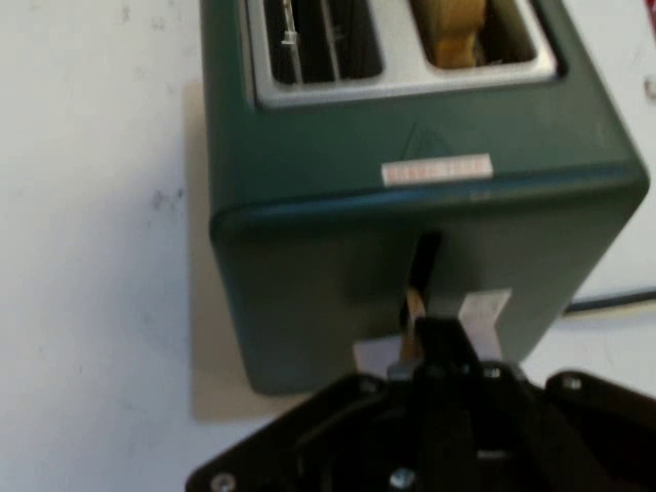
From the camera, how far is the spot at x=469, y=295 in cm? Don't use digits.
Twenty-one centimetres

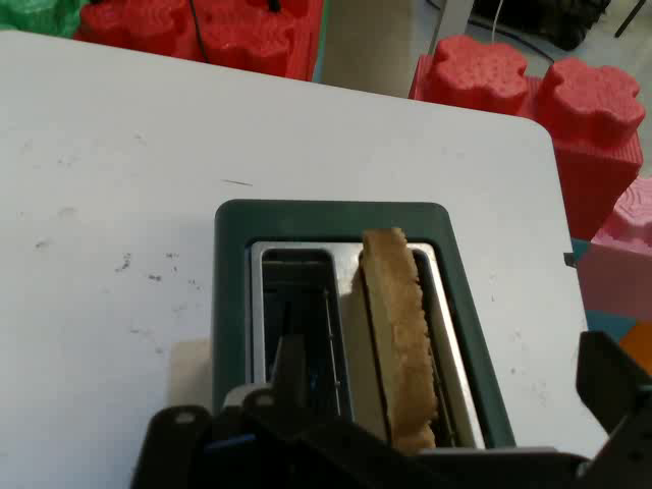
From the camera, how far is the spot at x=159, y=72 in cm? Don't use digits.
Sixty-six centimetres

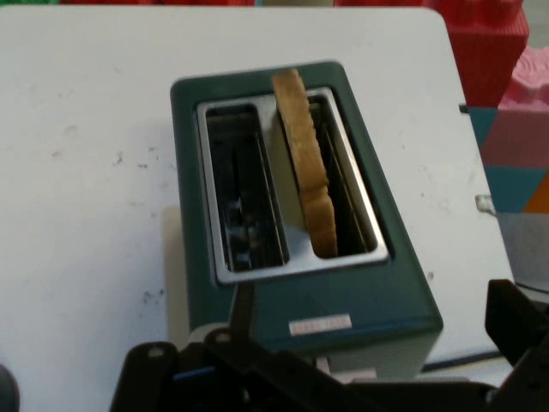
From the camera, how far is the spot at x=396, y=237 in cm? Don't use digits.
Twenty-nine centimetres

